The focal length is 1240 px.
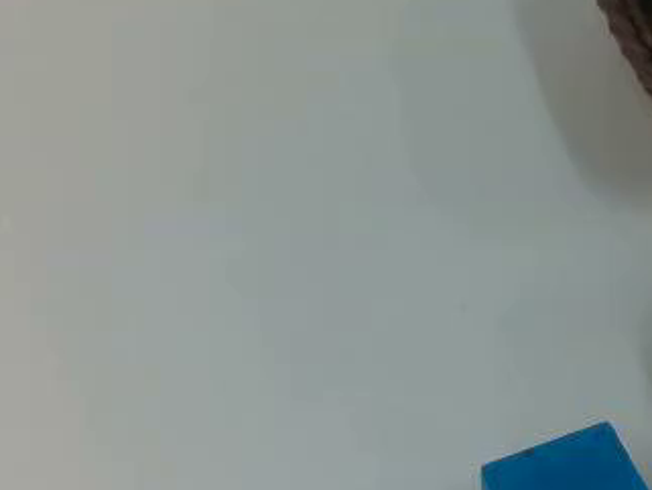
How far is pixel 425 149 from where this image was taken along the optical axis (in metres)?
0.609

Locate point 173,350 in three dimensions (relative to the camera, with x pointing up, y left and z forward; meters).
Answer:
(-0.045, 0.065, 0.540)

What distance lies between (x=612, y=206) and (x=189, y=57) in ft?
0.822

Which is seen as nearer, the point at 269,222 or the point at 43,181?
the point at 269,222

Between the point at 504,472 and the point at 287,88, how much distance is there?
0.301 meters

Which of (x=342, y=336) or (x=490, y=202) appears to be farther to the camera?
(x=490, y=202)

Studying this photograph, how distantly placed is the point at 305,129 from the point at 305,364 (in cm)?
15.4

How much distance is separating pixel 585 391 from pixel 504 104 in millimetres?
186

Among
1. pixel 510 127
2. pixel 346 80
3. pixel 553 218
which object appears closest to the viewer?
pixel 553 218

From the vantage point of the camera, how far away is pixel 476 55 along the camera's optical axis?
65.5cm

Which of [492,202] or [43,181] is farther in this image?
[43,181]

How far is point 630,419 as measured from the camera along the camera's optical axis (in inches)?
18.80

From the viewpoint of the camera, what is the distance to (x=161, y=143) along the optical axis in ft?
2.102

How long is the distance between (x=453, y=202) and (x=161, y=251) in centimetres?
13.6

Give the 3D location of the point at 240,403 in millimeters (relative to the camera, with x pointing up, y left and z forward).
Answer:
(-65, 35, 513)

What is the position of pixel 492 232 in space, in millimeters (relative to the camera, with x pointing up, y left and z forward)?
(6, -75, 562)

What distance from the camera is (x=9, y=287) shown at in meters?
0.582

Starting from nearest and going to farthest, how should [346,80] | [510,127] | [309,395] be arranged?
1. [309,395]
2. [510,127]
3. [346,80]

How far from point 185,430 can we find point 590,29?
0.310 metres

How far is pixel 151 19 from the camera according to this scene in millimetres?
718

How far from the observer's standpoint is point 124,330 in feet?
1.811

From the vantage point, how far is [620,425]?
0.476m

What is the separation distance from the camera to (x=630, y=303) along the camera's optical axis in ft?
1.706
